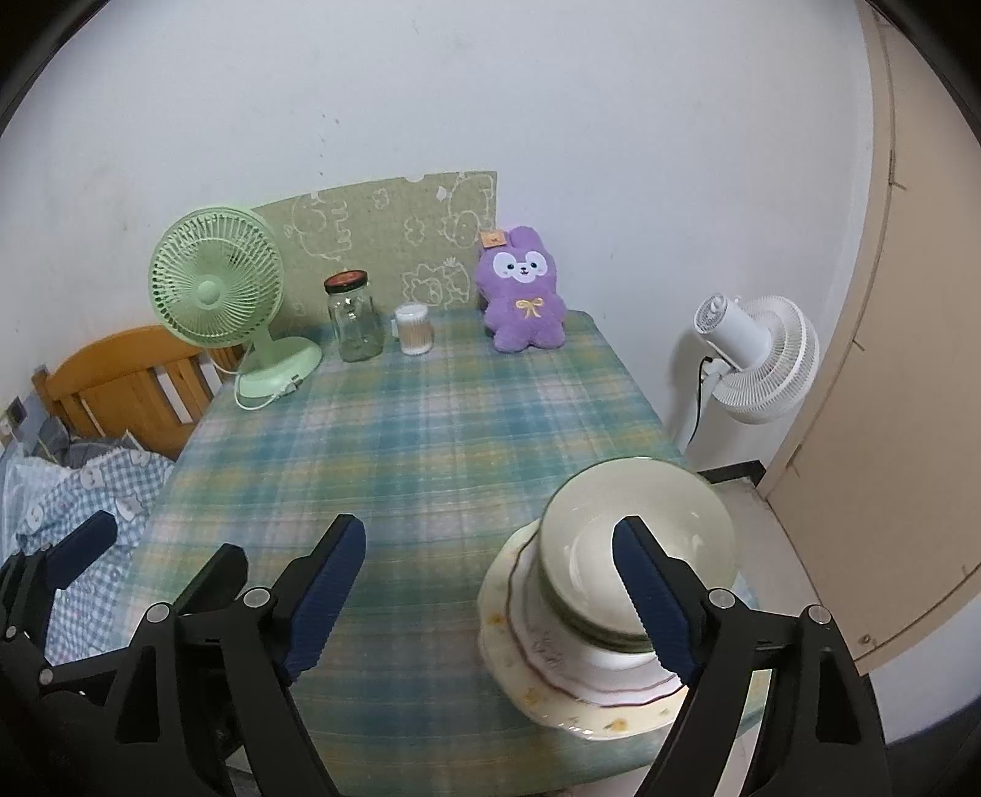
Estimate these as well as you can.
Suppose the white fan located at (764,372) gets bumped leftward in the photo. Does that move it toward the centre?
Answer: Yes
Cutting a strip off one side of this photo to lose the purple plush toy located at (512,275) but keep the white fan located at (764,372), which side should I cut, left or right?
Answer: Left
A person stands in front of the camera, facing it. Which of their hands, left or right, is nearer to the bowl located at (675,502)?
Answer: Left
